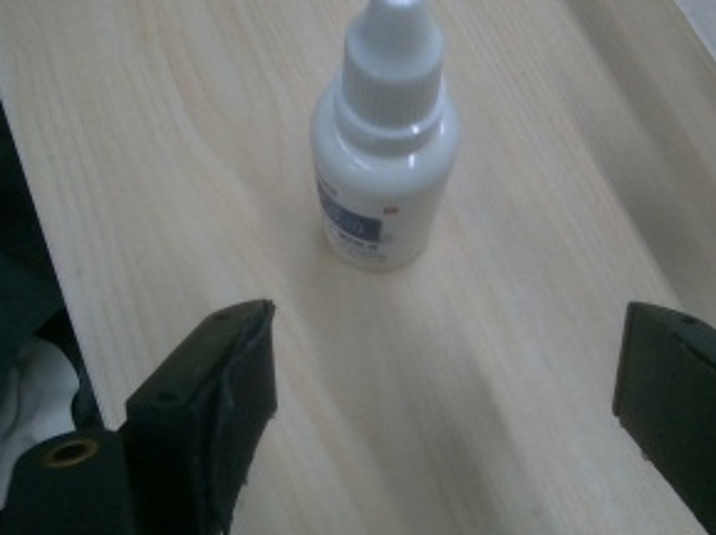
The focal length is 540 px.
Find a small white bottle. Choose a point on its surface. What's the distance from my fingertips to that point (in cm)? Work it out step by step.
Where the fingertips would meet: pixel (437, 328), depth ~ 11.2 cm
Small white bottle: pixel (387, 134), depth ~ 9.9 cm
Forward = object depth - fingertip depth = 9.9 - 11.2 = -1.3 cm
Right of the fingertips ~ -1.0 cm
Down from the fingertips ~ -3.6 cm
Total distance = sqrt(forward**2 + right**2 + down**2) = sqrt((-1.3)**2 + (-1.0)**2 + (-3.6)**2) = 4.0 cm
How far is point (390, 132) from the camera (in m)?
0.098
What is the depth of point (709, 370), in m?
0.076
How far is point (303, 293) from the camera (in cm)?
15.2
